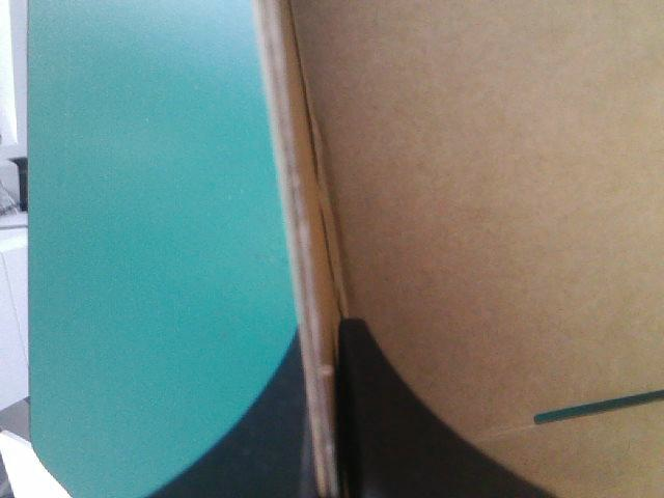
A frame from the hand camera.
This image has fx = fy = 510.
**Question:** How far away from the viewer does the spot at (142, 378) sit? Use millimetres.
**Answer:** About 429 mm from the camera.

**Question:** Next, the distance between the spot at (161, 115) and the spot at (168, 272). Use millimetres.
**Answer:** It's about 113 mm.

**Question:** Compare the depth of the spot at (258, 434) and the spot at (237, 369); which is closer to the camera?
**Answer:** Going with the spot at (258, 434).

**Question:** Please report the distance between the lens and the spot at (161, 115). Use millimetres.
**Answer:** Around 341 mm.

**Question:** Using depth, how far is the spot at (237, 369) from the spot at (142, 378)? Use millimetres.
**Answer:** Straight line: 117 mm.

